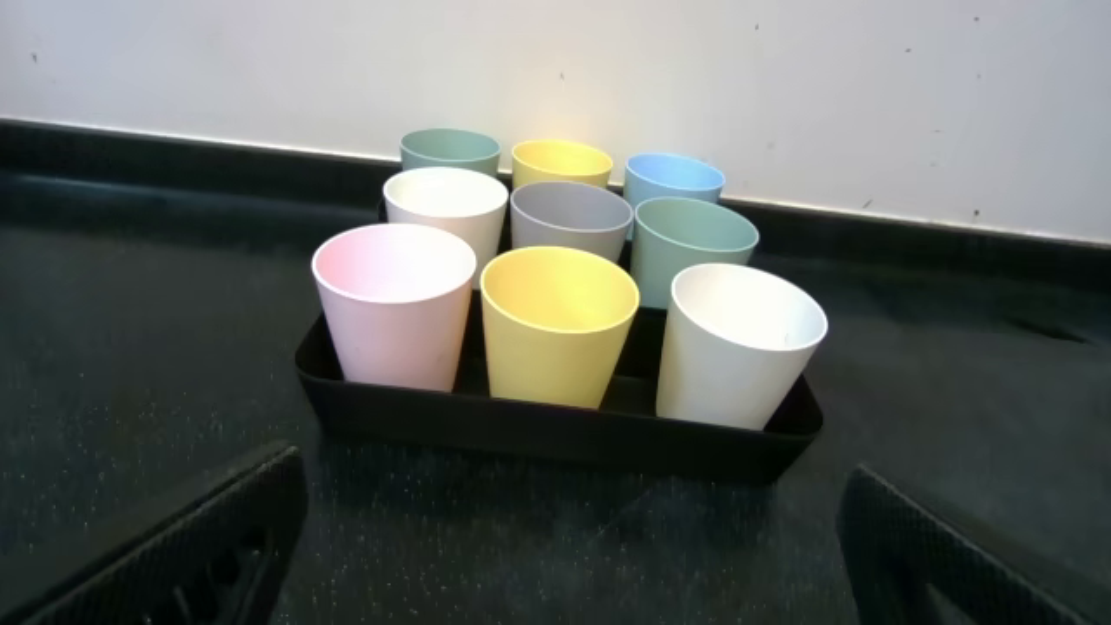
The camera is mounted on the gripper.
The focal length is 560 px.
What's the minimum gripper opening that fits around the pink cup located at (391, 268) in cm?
6.7cm
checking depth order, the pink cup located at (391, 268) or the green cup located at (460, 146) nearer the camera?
the pink cup
